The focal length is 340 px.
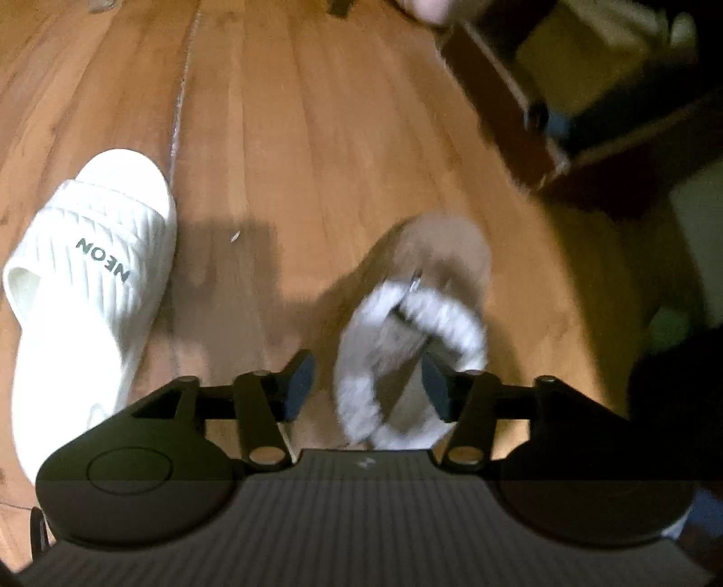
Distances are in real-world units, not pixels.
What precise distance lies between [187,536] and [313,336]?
0.239 metres

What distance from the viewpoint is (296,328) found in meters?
0.271

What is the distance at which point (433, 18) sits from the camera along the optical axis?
1.673 ft

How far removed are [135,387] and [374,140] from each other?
14.23 inches

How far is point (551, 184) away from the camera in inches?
15.92

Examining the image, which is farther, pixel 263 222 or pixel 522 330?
pixel 522 330

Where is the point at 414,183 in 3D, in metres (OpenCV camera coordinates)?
(0.057, -0.117, 0.382)

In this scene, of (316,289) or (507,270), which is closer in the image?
(316,289)

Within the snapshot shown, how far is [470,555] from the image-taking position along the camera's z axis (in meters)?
0.036

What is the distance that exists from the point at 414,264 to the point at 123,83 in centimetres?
39.9

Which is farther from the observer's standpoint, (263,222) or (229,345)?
(263,222)

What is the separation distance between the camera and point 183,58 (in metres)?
0.314

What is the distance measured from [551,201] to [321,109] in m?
0.376

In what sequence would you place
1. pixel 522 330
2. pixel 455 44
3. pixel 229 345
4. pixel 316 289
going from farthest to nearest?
pixel 455 44
pixel 522 330
pixel 316 289
pixel 229 345

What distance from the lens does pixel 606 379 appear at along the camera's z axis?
1.373 feet

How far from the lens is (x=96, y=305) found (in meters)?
0.155

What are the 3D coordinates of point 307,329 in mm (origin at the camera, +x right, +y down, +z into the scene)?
(-48, 39, 275)

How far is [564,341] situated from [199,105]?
546mm

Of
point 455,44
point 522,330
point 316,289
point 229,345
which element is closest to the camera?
point 229,345

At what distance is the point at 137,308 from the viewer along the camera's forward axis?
0.631 ft

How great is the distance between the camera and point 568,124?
0.378m

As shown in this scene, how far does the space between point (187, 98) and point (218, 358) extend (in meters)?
0.287

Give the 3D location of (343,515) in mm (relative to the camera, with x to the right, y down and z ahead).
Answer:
(-4, 38, 45)
